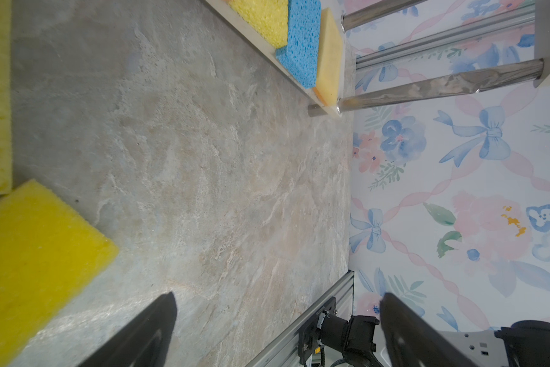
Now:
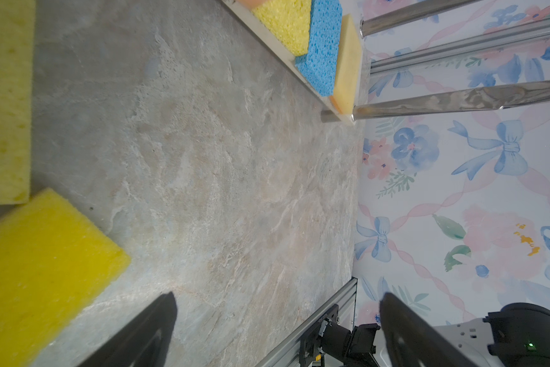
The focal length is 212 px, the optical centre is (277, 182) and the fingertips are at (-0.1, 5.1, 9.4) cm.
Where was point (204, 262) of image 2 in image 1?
[195, 254]
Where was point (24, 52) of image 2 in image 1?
[2, 45]
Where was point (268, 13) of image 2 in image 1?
[244, 5]
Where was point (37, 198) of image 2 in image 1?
[20, 189]
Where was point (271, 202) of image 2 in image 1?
[261, 194]
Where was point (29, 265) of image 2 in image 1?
[14, 254]
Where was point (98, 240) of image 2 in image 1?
[84, 230]
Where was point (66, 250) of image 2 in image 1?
[52, 240]
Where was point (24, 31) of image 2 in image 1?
[0, 25]
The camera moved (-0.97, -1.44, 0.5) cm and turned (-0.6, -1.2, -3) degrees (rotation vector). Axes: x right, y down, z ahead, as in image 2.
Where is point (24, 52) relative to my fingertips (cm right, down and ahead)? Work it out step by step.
Match in image 1: (2, 45)
Lens distortion: small
Corrected for the turn = (2, 45) rotated by (0.6, 1.2, 3) degrees = (19, 32)
Parallax in y = 32 − 52 = -20 px
Pixels from centre = 32 − 182 = -150 px
Depth = (focal length × move down − pixels from centre × move ahead) / parallax = (212 × (-1.44) − (-150) × 0.5) / (-20) = (-305.28 − (-75)) / (-20) = -230.28 / (-20) = 11.5 cm
Right of the camera ≈ -13.7 cm
Down from the camera ≈ -6.6 cm
Offset = (right, down, depth) − fingertips = (-13.7, -6.6, 11.5) − (-0.1, 5.1, 9.4) = (-13.6, -11.7, 2.1) cm
Between the fingers? no
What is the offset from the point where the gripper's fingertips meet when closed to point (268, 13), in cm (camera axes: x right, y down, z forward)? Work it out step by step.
Match in image 1: (244, 5)
Lens distortion: small, but non-square pixels can throw off triangulation
Depth by eye ≈ 18.3 cm
Right of the camera ≈ -0.8 cm
Down from the camera ≈ -13.7 cm
Offset = (right, down, depth) − fingertips = (-0.8, -13.7, 18.3) − (-0.1, 5.1, 9.4) = (-0.7, -18.8, 8.9) cm
Between the fingers? no
